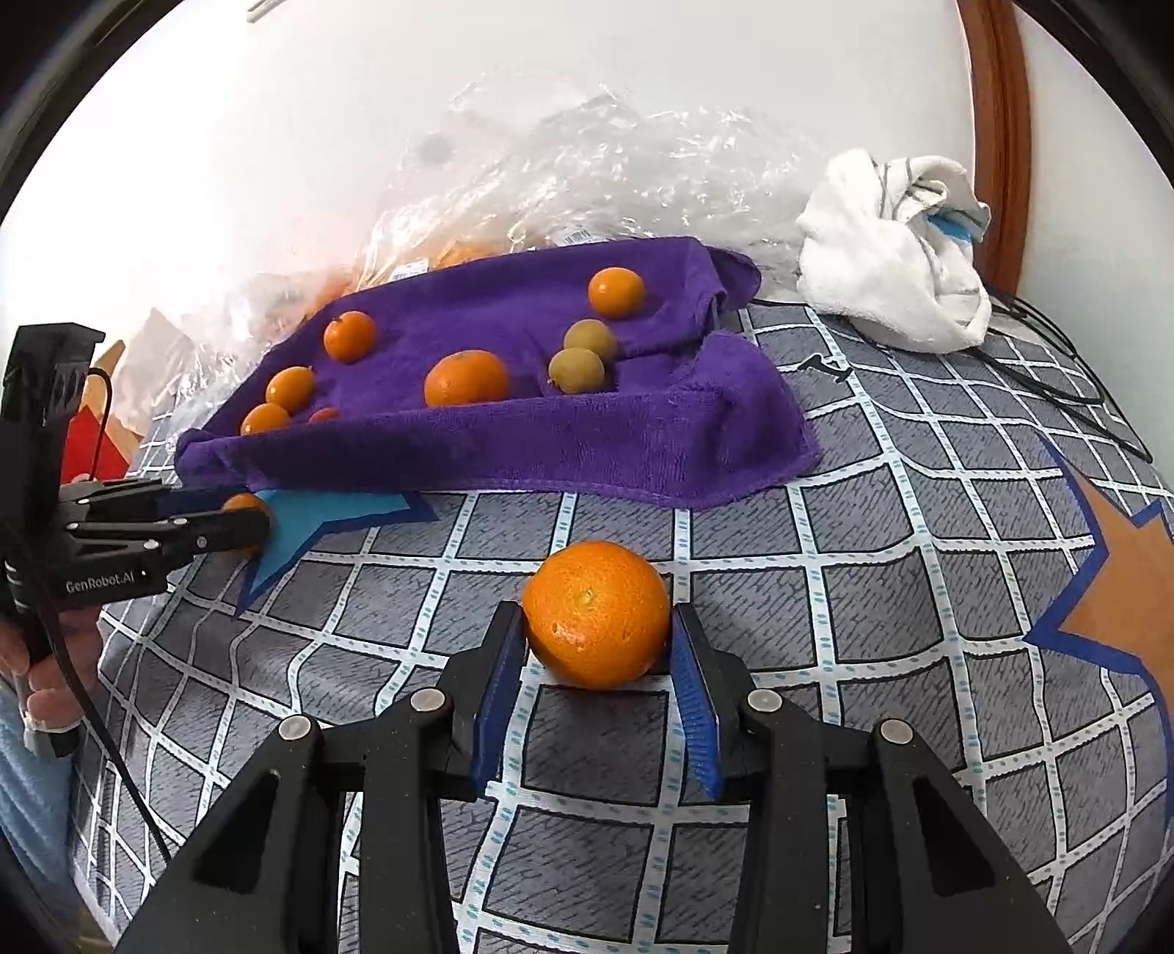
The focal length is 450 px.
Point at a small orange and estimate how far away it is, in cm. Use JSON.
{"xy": [596, 601], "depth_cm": 10.7}
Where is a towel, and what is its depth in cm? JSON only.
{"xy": [698, 422], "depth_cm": 14.6}
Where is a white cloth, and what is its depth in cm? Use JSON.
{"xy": [878, 263], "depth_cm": 18.4}
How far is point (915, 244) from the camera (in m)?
0.171
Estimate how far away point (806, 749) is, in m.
0.062
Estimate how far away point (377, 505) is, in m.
0.190
